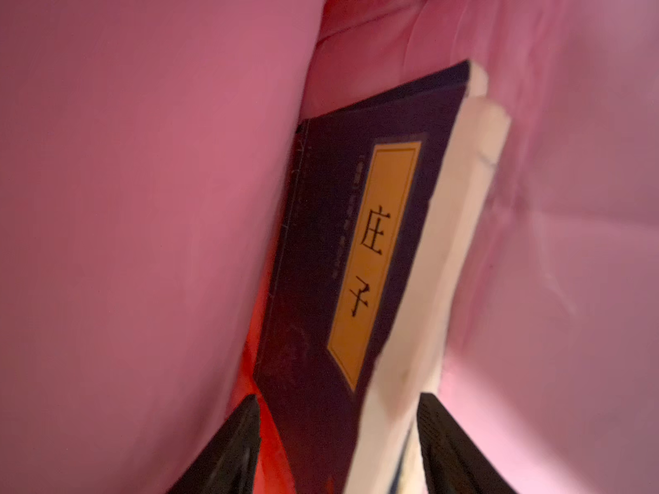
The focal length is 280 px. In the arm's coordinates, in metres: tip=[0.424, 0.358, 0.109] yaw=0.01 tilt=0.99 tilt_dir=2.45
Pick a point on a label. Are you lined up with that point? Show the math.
Label: pixel (394, 158)
Where the gripper would land, going straight down: (338, 407)
Error right in the image ≈ 0.015 m
Error up in the image ≈ 0.082 m
Image right, in the arm's axes = (cos(yaw), sin(yaw)) = (cos(0.01), sin(0.01)) = (1.000, 0.010)
Image up, in the arm's axes = (-sin(yaw), cos(yaw)) = (-0.010, 1.000)
Move = error right × image right + error up × image up = 0.015 × (1.000, 0.010) + 0.082 × (-0.010, 1.000) = (0.014, 0.082) m
New position = tip + move = (0.424, 0.358) + (0.014, 0.082) = (0.438, 0.440) m
Length of the move = √(0.014² + 0.082²) = 0.083 m
Lined up (within 0.02 m)? 0.083 ≥ 0.02, so no
